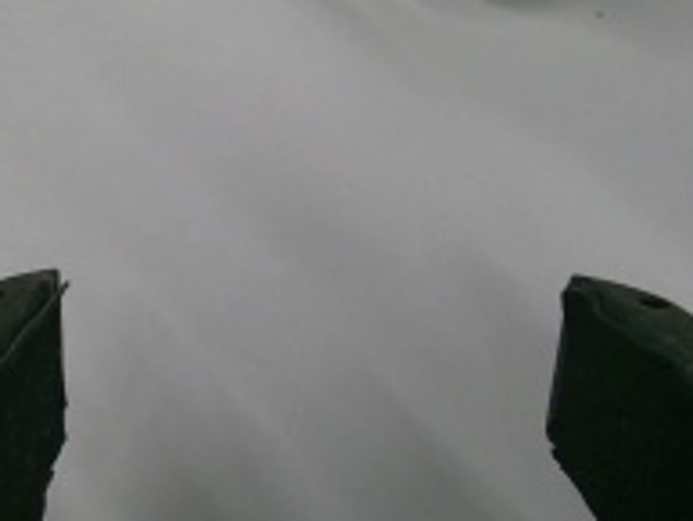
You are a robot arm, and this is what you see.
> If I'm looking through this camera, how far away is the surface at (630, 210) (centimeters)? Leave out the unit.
15.6
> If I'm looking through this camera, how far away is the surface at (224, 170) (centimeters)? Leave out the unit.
15.1
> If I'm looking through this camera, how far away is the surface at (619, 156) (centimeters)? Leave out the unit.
16.2
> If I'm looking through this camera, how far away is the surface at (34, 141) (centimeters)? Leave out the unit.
15.0
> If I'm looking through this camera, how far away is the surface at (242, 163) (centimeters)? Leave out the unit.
15.2
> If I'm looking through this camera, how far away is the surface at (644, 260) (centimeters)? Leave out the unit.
15.0
